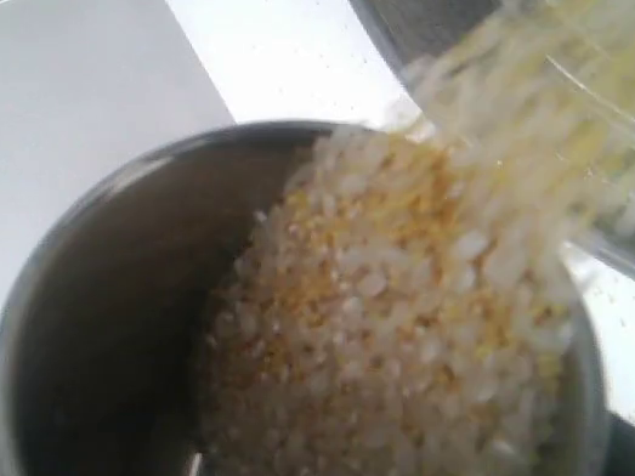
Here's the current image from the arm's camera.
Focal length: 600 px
1. Work out how far the spot at [168, 132] is from the spot at [250, 92].
A) 23.3 cm
B) 42.0 cm
B
2. At what distance from the camera does the spot at [213, 39] appear?
A) 41.9 cm
B) 23.1 cm
A
3. Can you tell how much farther the camera is from the spot at [69, 77] than from the spot at [338, 441]?
A) 67.9 cm
B) 23.8 cm
C) 40.2 cm
A
4. Determine the additional camera distance of the spot at [168, 132] over the spot at [245, 47].
A) 42.1 cm
B) 75.4 cm
A
5. How far into the scene is the spot at [250, 92], counting from the camera?
A) 41.2 cm
B) 26.5 cm
A
6. What is the distance between the camera and the spot at [173, 62]?
A) 142.7 cm
B) 248.6 cm
C) 432.8 cm
D) 82.0 cm
D
